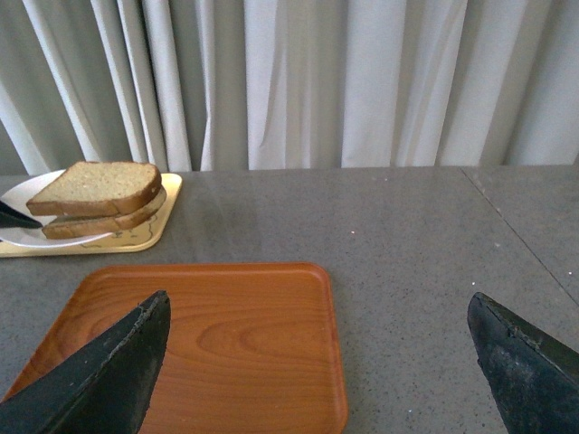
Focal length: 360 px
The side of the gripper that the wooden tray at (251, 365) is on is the left.
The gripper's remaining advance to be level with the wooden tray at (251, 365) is 0.158 meters.
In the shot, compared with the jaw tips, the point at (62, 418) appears lower.
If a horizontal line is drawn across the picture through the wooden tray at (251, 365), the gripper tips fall above it.
